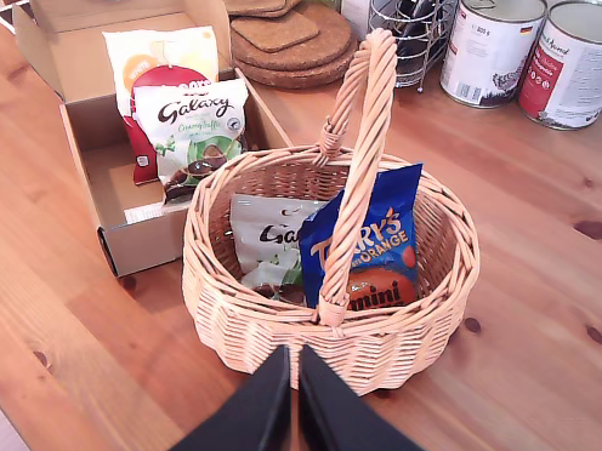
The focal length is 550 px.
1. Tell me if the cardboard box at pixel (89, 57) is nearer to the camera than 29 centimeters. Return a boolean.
false
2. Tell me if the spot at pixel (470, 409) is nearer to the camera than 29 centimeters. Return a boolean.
false
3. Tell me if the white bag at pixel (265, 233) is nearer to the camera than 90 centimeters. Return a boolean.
true
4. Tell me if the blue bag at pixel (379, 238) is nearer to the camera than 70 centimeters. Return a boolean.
true
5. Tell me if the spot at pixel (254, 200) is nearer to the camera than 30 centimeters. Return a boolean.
false
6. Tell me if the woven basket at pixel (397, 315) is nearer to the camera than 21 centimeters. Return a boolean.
false
